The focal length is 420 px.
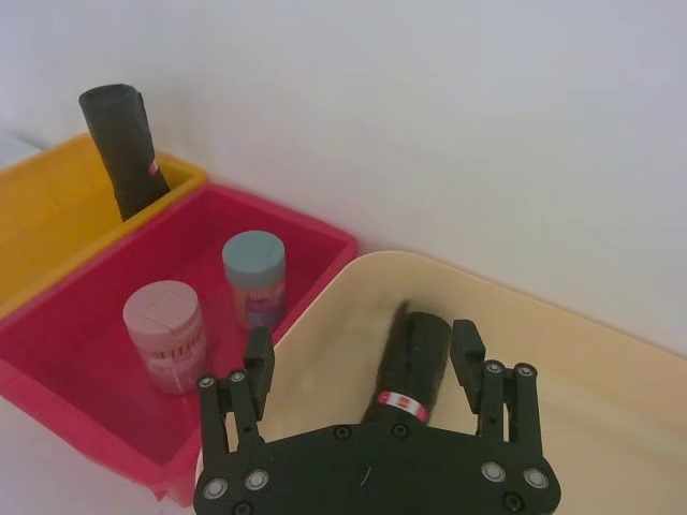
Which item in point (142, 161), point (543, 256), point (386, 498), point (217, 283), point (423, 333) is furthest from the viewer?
point (217, 283)

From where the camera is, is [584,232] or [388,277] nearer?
[584,232]

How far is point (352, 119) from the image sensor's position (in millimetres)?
333

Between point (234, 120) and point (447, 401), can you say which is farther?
point (234, 120)

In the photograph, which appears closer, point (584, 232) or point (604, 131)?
point (604, 131)

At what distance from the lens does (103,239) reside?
0.36 m

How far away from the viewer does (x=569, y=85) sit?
241 mm

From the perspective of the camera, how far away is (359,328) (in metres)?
0.38

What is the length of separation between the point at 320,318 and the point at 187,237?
0.592 ft

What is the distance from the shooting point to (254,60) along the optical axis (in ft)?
1.13

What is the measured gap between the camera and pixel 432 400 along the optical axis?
30.7 centimetres

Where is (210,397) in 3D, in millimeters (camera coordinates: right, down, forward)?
(-45, 47, 141)

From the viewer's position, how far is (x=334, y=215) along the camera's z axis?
0.40 meters

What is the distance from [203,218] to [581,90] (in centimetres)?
34.5

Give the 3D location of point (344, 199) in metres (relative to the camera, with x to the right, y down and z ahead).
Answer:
(-0.001, -0.052, 0.380)

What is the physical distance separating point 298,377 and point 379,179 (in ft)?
0.56

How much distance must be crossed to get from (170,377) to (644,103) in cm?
34.9

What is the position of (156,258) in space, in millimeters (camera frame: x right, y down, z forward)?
(-176, 1, 392)

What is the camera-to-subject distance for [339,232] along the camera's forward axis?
386 millimetres

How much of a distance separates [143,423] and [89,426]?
3.18 inches

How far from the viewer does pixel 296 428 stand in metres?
0.32

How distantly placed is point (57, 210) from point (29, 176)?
50 millimetres

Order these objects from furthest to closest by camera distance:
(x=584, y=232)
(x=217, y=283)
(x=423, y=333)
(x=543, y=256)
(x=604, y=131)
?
(x=217, y=283) → (x=423, y=333) → (x=543, y=256) → (x=584, y=232) → (x=604, y=131)
